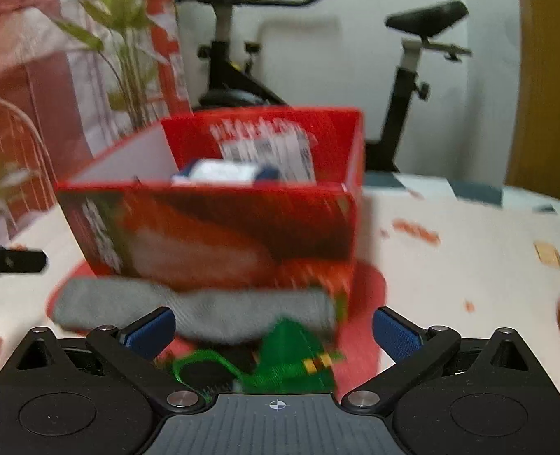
The surface at x=253, y=292 lies at roughly 24.8 centimetres from the camera.
Looking through the camera, the surface at x=474, y=45 is about 71.3 centimetres away.
Between the surface at x=223, y=297 and the surface at x=118, y=113, the one lying at greater depth is the surface at x=118, y=113.
Between the surface at x=21, y=325 and the surface at x=99, y=143, the lens is nearest to the surface at x=21, y=325.
Between the surface at x=118, y=113 and the surface at x=474, y=45, the distance is 107.0 centimetres.
